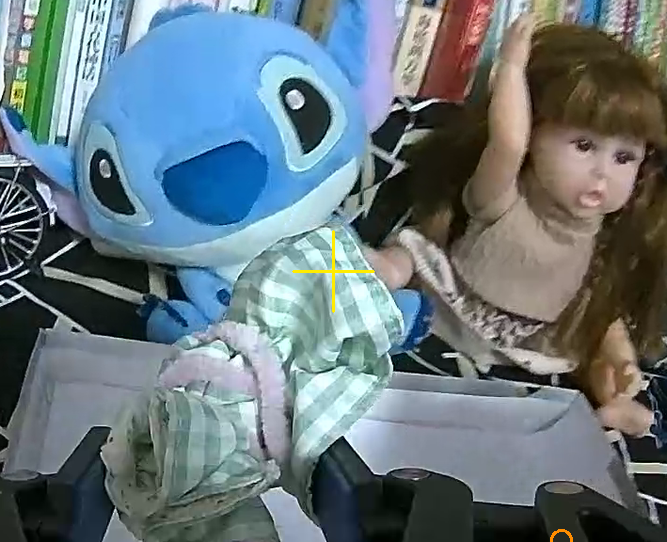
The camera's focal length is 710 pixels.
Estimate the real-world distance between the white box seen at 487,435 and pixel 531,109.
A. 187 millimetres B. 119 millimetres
A
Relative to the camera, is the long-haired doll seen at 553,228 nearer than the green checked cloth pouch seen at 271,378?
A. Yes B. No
B
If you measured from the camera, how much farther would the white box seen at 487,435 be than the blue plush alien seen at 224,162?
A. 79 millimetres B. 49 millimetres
A
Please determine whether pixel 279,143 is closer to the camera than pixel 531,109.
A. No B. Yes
B
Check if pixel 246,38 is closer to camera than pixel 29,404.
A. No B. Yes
A
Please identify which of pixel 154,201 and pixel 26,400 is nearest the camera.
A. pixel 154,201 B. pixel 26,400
B
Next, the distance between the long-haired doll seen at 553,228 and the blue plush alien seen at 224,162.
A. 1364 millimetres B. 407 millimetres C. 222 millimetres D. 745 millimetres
C
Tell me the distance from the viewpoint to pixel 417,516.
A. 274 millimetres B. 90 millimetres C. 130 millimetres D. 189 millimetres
B
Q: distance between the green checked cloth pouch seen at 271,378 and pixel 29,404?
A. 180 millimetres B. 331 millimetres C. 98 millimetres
A
